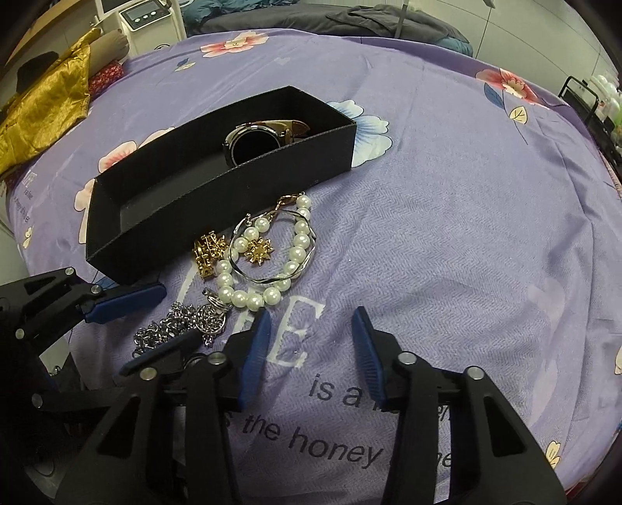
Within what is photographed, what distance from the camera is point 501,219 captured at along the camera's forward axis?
14.2cm

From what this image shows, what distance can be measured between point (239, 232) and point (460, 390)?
0.484 feet

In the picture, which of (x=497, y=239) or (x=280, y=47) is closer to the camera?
(x=497, y=239)

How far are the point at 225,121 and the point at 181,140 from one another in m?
0.042

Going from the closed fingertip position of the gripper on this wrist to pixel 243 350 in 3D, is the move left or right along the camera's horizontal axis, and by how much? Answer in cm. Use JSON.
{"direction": "left", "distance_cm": 2.7}

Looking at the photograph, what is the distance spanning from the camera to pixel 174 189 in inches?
6.85

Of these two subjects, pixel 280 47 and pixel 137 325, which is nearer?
pixel 137 325

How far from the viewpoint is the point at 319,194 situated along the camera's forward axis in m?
0.161

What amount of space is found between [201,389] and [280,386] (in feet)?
0.185

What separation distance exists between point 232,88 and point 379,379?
35.9cm

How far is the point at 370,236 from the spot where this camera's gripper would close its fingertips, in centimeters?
5.9

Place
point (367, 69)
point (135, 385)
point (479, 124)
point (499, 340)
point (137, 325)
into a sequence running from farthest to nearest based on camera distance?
point (367, 69) → point (479, 124) → point (137, 325) → point (499, 340) → point (135, 385)

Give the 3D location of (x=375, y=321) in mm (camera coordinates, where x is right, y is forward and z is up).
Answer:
(34, 119, -37)

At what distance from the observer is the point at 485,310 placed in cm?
11.2

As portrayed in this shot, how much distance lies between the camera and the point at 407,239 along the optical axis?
14.0 cm

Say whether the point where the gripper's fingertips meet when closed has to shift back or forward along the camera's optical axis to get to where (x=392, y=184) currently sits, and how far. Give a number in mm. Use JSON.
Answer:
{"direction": "forward", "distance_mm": 33}

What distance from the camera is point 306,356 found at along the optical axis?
11.4cm

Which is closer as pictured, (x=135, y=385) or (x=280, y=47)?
(x=135, y=385)

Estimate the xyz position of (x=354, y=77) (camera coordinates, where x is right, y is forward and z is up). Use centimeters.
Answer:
(6.2, 26.5, 24.2)

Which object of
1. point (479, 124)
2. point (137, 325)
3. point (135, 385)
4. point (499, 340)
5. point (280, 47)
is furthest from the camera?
point (280, 47)

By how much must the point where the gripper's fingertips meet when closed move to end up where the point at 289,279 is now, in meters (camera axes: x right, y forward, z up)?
(-0.013, 0.001, 0.021)

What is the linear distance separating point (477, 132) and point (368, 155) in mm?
153

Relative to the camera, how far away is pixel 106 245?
0.100 metres

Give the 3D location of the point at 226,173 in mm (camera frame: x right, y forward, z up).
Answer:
(-46, 121, 43)

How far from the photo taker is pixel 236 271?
0.133 meters

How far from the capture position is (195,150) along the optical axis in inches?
7.09

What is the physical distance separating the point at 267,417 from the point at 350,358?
53mm
